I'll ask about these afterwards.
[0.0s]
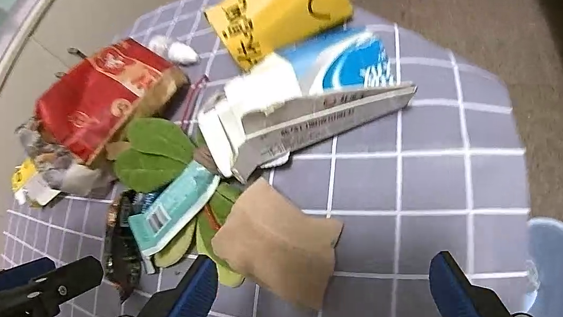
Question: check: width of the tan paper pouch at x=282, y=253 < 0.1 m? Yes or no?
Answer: yes

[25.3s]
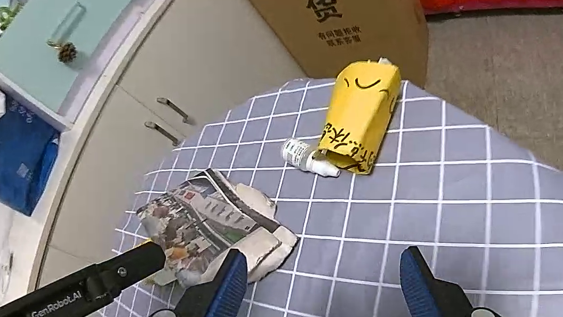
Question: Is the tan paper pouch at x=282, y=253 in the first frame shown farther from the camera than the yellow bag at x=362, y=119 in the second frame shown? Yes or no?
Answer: no

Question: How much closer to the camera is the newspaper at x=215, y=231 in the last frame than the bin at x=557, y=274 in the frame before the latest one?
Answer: 0.290 m

